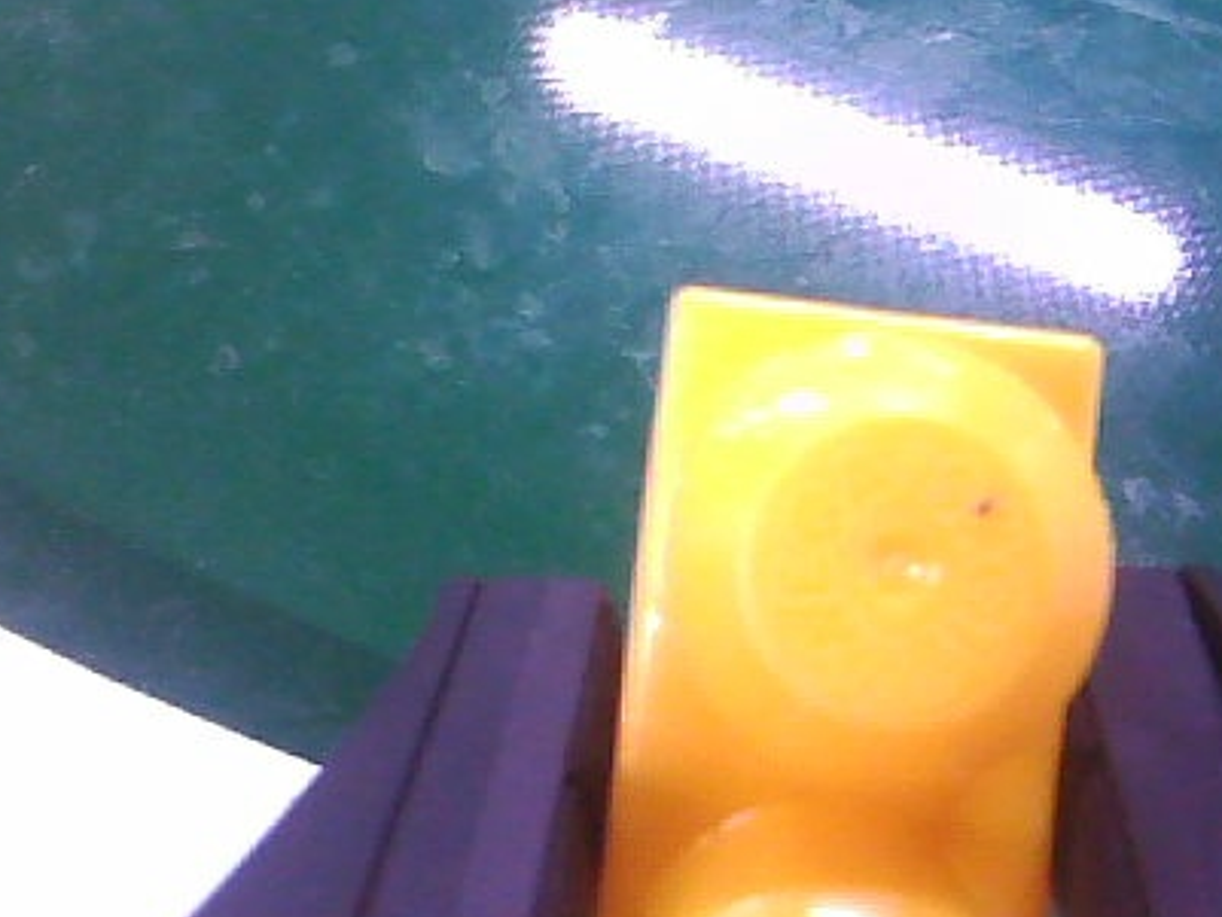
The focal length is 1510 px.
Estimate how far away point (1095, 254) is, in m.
0.39
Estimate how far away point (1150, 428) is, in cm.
37.0
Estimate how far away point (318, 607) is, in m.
0.33
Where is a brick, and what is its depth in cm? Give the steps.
Pixel: (876, 577)
Endpoints: (623, 672), (1065, 722)
Span in the image = sqrt((1065 - 623)**2 + (722 - 672)**2) = 445 px
True span ~ 3.0 cm
Distance = focal length * true span / span in the image = 1510 * 3.0 / 445 = 10.2 cm
